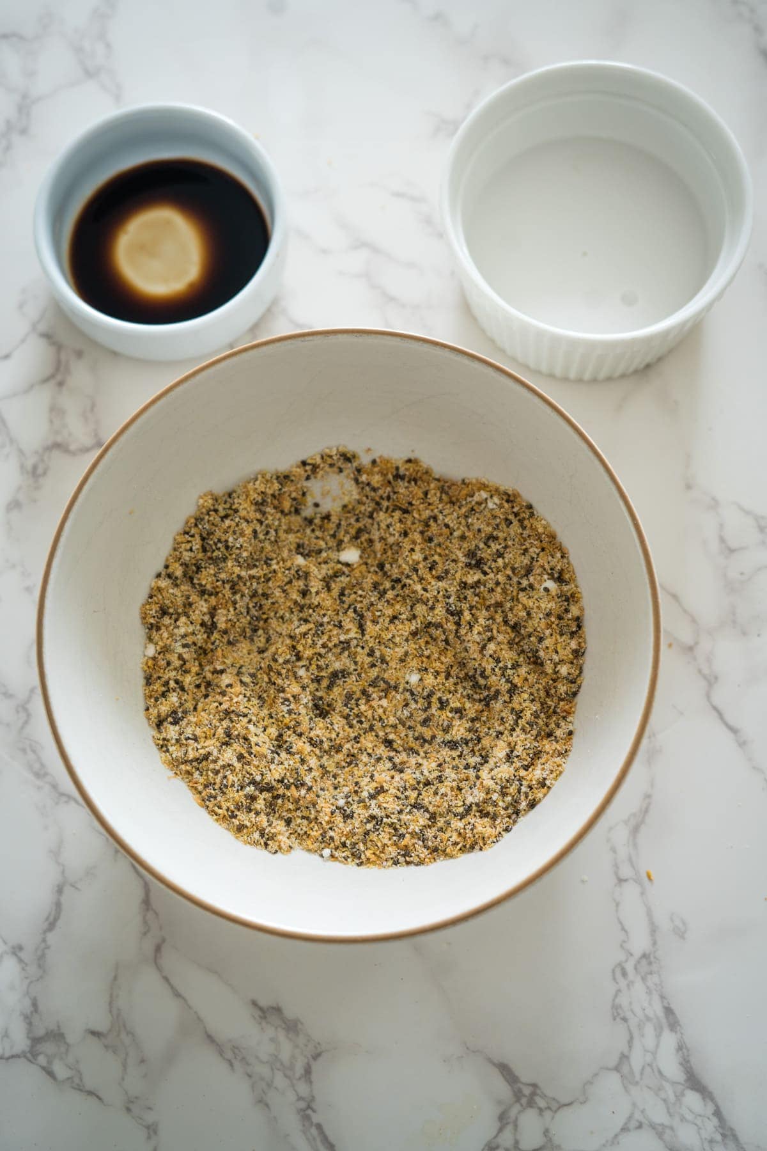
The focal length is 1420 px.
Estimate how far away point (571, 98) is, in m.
0.45
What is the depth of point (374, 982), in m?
0.45
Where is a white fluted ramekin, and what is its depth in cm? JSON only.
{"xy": [594, 215], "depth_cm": 45.6}
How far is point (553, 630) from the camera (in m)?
0.43
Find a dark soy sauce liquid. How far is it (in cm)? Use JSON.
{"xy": [165, 242], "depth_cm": 46.1}
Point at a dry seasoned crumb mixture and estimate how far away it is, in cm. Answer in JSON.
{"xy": [366, 658], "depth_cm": 43.7}
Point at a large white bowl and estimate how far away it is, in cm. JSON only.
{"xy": [273, 435], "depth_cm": 44.9}
